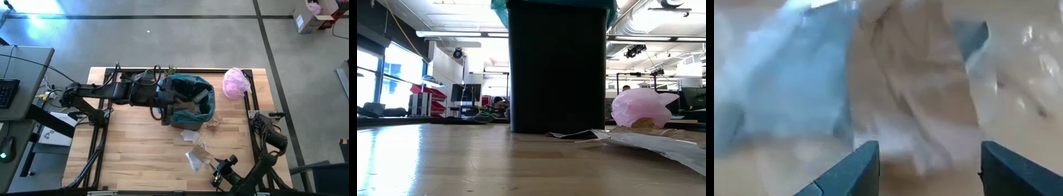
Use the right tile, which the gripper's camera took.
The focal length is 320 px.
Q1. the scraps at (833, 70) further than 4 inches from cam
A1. yes

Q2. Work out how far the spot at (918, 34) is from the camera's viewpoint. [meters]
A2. 0.167 meters

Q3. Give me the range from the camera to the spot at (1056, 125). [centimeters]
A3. 16.5 centimeters

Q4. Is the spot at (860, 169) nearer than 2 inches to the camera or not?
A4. no

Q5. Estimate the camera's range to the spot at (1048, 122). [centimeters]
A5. 16.6 centimeters

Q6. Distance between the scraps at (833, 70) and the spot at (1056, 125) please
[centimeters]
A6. 12.3 centimeters

